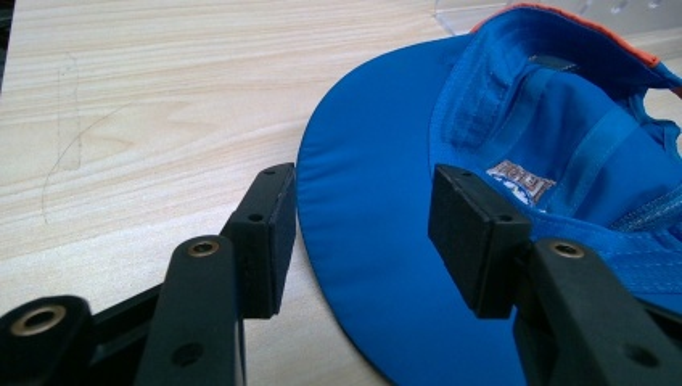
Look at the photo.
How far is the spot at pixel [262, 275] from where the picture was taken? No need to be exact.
About 3 inches from the camera.
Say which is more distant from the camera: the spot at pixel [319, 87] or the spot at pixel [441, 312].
That would be the spot at pixel [319, 87].
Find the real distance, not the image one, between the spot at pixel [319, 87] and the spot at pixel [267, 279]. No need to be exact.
6 inches
